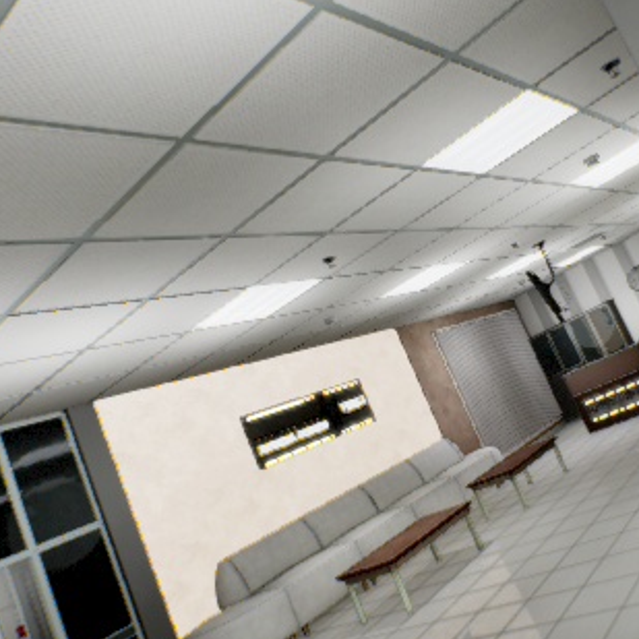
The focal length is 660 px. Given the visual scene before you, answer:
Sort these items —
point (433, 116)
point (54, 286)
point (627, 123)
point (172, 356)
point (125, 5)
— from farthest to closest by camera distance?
point (172, 356) → point (627, 123) → point (54, 286) → point (433, 116) → point (125, 5)

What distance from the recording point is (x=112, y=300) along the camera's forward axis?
16.6ft

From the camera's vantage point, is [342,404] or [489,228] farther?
[342,404]

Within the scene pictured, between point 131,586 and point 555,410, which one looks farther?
point 555,410

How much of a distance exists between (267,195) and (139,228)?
76 cm

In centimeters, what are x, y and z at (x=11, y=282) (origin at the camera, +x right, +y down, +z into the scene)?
(-167, -23, 412)

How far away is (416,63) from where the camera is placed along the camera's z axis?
10.7ft

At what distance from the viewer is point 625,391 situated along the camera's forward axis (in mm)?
11160

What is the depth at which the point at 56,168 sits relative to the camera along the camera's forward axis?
10.3 ft

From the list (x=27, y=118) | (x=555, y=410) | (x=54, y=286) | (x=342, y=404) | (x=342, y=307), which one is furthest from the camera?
(x=555, y=410)

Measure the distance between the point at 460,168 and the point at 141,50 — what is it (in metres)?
3.07

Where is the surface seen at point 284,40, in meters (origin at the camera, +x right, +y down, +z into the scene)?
(-0.13, -1.16, 2.77)

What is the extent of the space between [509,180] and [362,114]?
277cm

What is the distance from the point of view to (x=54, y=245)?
12.6ft

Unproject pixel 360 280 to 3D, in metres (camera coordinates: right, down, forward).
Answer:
(0.51, -0.46, 7.44)

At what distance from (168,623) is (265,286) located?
3868 mm

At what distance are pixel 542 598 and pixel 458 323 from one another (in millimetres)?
9163

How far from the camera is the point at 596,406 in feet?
37.9

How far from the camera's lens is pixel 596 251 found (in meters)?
13.7

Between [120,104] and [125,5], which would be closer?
[125,5]

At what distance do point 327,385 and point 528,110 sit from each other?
6726 mm

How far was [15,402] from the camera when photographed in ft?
22.1

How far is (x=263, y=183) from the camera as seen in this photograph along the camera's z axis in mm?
4024
